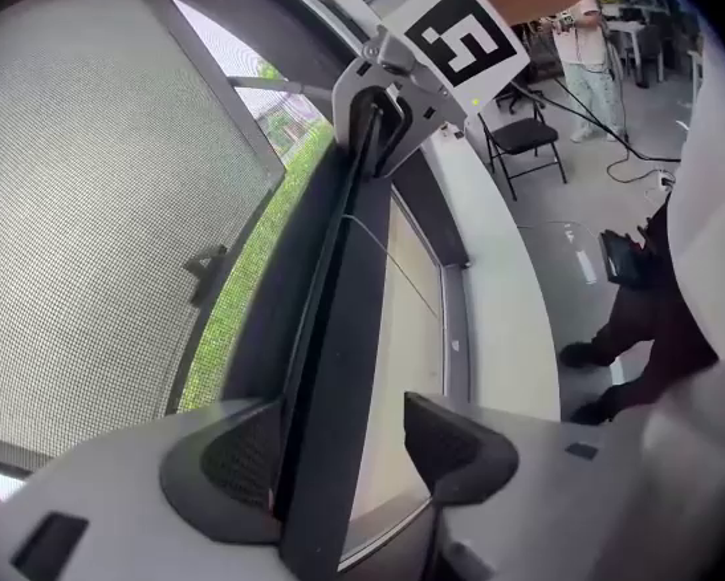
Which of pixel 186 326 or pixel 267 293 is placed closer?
pixel 267 293

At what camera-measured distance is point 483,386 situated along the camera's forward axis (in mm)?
595

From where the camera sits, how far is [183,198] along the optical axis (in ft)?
0.938

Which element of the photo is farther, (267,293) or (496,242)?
(496,242)

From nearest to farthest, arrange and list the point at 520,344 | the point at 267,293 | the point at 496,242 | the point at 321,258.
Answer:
the point at 267,293, the point at 321,258, the point at 520,344, the point at 496,242

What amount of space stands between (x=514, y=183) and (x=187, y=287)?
7.188 feet

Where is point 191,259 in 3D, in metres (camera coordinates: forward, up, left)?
(0.304, 0.064, 0.324)

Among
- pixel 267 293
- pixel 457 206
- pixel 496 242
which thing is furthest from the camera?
pixel 457 206

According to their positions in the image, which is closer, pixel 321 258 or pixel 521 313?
pixel 321 258

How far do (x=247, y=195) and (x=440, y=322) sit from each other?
0.789 meters

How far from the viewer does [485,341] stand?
2.182 feet

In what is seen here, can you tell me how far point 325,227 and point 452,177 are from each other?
141.5cm

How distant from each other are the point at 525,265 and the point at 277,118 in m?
0.990

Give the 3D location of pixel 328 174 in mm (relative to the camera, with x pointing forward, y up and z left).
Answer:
(152, 97, 27)

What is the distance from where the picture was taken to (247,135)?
0.415 m

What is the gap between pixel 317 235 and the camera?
12.4cm

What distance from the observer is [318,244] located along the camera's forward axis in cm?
12.4

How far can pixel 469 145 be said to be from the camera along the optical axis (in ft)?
4.138

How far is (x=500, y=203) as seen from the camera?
0.897 m

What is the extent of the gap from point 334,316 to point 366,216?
88 mm

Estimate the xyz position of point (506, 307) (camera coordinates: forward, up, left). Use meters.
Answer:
(0.677, -0.057, -0.549)

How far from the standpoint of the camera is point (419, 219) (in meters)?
0.688

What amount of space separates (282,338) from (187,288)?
1.132ft
